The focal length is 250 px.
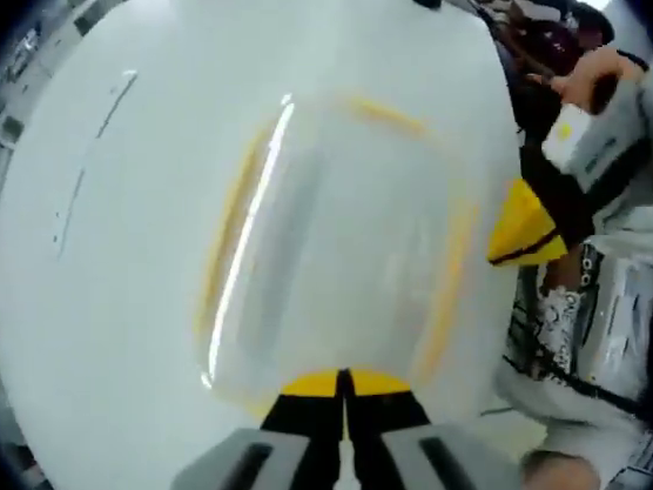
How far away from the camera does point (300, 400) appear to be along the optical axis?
0.074 meters

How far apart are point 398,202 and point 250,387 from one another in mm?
213

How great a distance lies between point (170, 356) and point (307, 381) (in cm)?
17.6

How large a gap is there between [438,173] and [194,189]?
23.8 cm

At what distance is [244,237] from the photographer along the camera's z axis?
20.3cm

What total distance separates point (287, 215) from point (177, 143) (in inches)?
5.86

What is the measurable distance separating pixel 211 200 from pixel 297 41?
0.768 feet

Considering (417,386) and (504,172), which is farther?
(504,172)

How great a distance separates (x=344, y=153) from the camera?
8.62 inches

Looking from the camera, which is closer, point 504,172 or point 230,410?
point 230,410

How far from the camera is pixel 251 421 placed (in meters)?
0.180

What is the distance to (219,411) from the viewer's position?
0.179 m

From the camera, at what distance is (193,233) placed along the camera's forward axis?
0.201 metres

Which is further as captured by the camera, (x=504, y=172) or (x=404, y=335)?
(x=504, y=172)

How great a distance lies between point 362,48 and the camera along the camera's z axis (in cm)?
24.3

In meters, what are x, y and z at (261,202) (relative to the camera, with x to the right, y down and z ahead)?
(-0.057, -0.037, 0.208)

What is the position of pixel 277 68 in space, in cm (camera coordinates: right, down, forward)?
(-5.9, -20.4, 23.1)

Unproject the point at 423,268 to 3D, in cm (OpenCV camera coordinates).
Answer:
(8.6, 2.1, 20.9)

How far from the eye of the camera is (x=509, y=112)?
251mm

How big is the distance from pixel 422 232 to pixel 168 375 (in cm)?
28.0

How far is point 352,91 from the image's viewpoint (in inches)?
9.08
